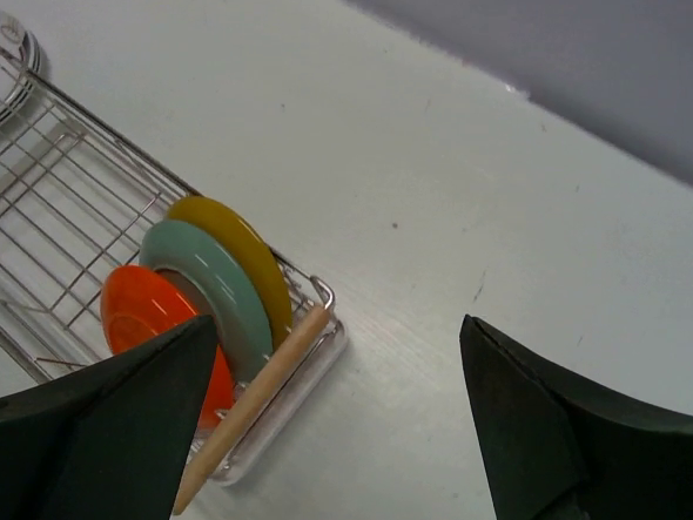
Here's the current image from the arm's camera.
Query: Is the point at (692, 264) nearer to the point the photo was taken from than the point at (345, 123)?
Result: Yes.
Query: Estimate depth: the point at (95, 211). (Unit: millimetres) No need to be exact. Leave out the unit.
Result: 529
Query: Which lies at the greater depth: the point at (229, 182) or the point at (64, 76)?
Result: point at (64, 76)
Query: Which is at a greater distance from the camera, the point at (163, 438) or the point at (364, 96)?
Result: point at (364, 96)
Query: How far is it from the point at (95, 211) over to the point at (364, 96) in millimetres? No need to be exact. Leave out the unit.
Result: 338
